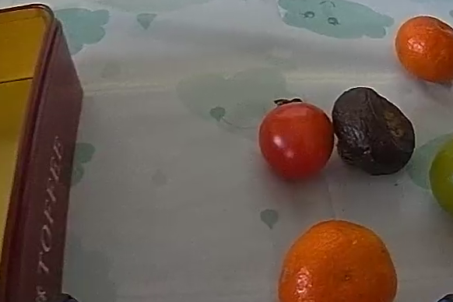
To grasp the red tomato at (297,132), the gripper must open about 3.0 centimetres.
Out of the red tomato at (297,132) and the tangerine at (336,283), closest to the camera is the tangerine.
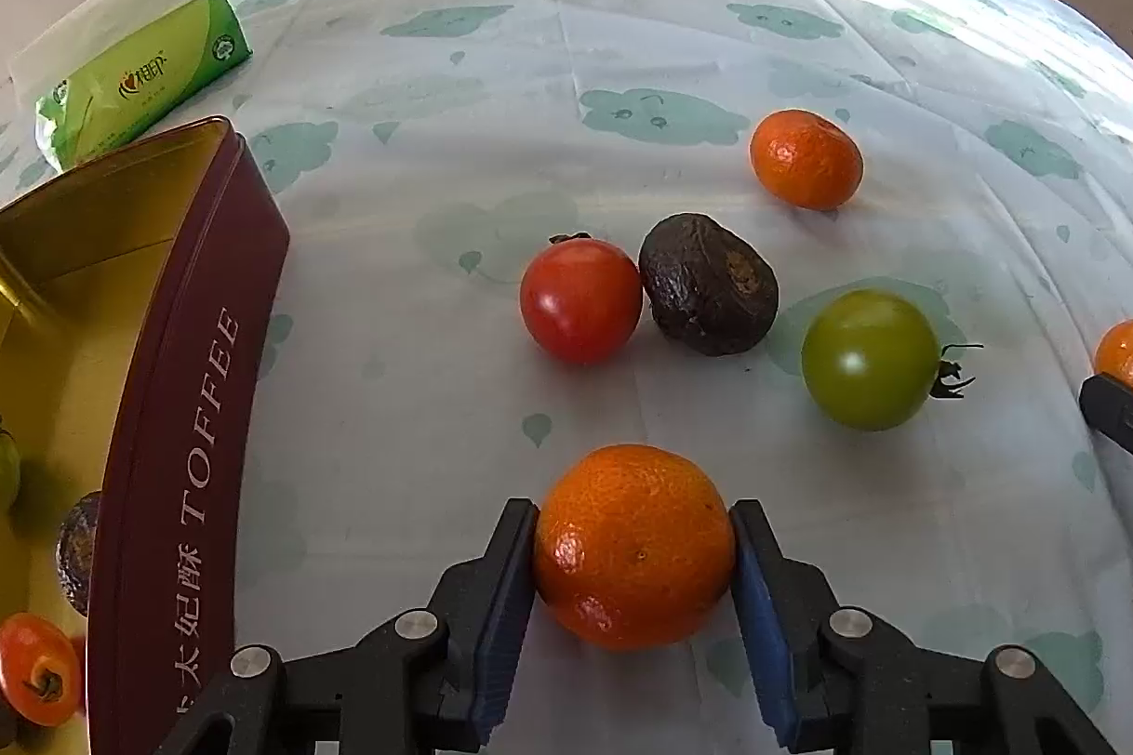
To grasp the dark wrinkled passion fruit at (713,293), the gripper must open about 3.8 centimetres.
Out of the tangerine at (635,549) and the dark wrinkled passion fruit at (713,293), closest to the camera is the tangerine.
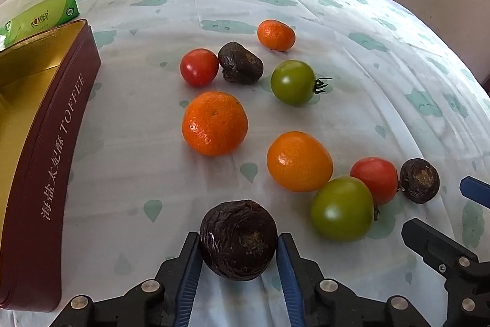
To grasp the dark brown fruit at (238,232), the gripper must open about 3.6 centimetres.
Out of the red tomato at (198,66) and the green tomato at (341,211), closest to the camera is the green tomato.
